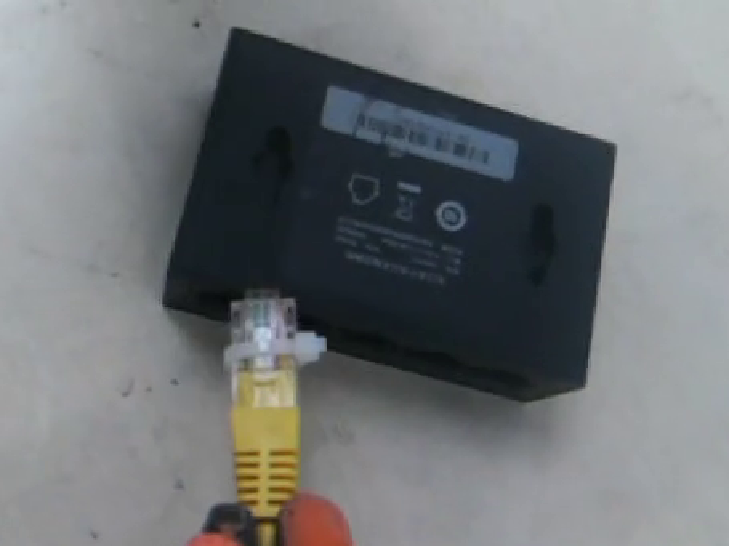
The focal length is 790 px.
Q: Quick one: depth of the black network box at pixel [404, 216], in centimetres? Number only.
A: 14.9
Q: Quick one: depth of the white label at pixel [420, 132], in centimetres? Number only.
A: 15.4
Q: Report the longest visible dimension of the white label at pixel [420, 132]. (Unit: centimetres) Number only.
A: 3.9
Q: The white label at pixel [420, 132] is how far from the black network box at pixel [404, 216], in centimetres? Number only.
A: 1.8
